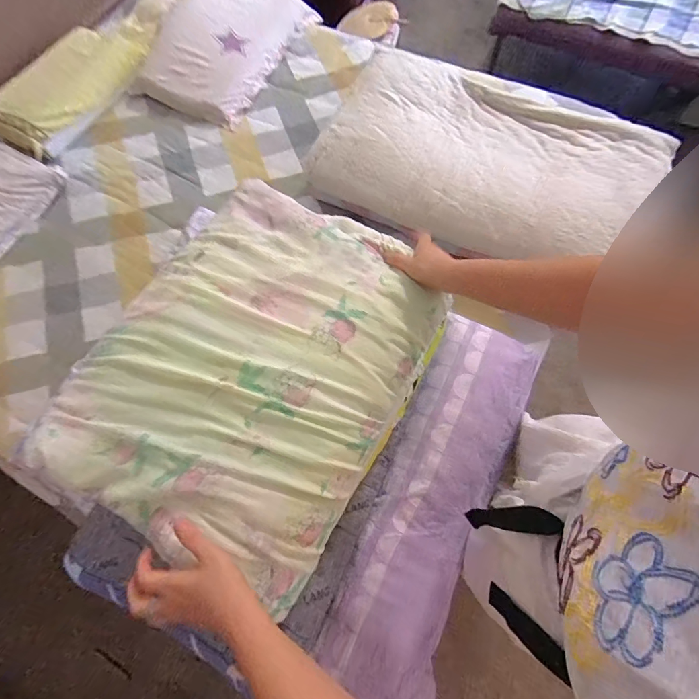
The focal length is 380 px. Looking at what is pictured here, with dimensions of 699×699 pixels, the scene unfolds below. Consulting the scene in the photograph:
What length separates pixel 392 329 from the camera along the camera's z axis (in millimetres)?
543

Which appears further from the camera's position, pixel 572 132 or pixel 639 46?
pixel 639 46

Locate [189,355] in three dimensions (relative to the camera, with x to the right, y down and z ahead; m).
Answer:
(-0.211, 0.007, 0.503)

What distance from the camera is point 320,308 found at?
0.526 metres

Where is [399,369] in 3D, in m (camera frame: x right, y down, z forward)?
(0.074, 0.030, 0.553)

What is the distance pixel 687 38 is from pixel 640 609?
7.208ft

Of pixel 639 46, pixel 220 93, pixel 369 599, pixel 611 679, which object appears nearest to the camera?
pixel 611 679

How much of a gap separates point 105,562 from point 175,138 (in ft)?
4.166

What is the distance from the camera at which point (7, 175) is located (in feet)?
3.887

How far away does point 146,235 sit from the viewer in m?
1.147

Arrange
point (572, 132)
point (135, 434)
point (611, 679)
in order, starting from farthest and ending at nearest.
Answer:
1. point (572, 132)
2. point (135, 434)
3. point (611, 679)

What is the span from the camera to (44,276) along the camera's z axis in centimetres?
108.9

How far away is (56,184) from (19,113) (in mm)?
325

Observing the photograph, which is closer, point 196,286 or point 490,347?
point 196,286

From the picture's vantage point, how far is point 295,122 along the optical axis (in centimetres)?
127.8

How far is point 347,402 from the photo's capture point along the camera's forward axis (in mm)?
506

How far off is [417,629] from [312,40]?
5.932 ft

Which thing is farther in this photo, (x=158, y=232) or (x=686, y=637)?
(x=158, y=232)

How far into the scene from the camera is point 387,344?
53.8cm

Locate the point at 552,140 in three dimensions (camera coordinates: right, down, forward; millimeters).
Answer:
(534, -549, 989)

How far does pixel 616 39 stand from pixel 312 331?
6.348 ft

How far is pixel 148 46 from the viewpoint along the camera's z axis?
133.1 centimetres

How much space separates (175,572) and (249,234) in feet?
1.508
